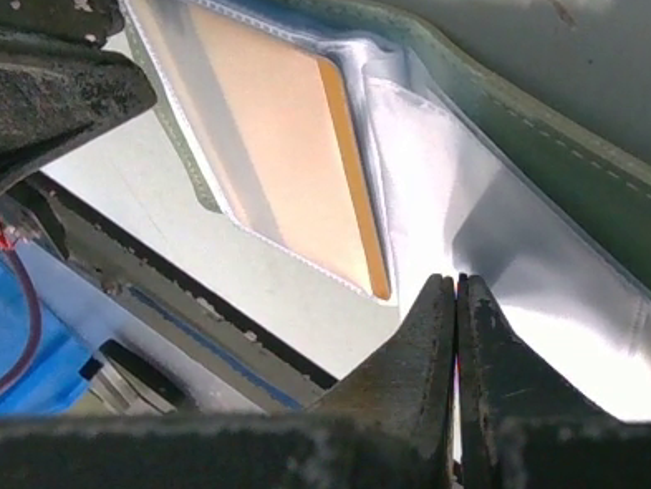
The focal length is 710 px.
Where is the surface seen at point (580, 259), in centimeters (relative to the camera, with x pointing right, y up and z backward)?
(4.6, -0.3, -12.3)

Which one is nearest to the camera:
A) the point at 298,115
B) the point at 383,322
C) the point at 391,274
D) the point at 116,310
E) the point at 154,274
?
the point at 298,115

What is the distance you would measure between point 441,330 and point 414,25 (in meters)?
0.05

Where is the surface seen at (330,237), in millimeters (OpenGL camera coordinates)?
(2, 2, -183)

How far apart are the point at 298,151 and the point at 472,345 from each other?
74 mm

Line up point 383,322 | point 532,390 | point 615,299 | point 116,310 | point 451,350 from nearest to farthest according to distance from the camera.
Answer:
point 532,390 < point 451,350 < point 615,299 < point 383,322 < point 116,310

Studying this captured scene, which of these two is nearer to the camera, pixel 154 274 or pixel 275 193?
pixel 275 193

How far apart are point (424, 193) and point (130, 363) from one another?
515 mm

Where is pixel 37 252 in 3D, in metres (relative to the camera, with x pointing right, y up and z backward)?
(-0.191, -0.004, -0.529)

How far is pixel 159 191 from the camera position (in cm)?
27.6

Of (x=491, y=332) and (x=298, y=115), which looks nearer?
(x=491, y=332)

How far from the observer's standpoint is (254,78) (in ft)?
0.49

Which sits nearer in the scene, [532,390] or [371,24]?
[532,390]

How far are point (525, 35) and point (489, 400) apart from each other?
0.183 ft

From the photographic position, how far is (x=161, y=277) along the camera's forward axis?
1.218ft

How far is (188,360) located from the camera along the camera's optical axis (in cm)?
48.8

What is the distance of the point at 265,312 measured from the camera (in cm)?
31.1

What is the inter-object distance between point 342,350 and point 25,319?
1.721 ft

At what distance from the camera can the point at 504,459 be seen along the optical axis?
1.53 inches

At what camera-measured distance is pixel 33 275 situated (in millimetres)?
640

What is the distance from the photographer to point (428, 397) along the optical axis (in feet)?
0.28

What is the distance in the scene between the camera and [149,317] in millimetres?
447

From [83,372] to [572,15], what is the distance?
801mm
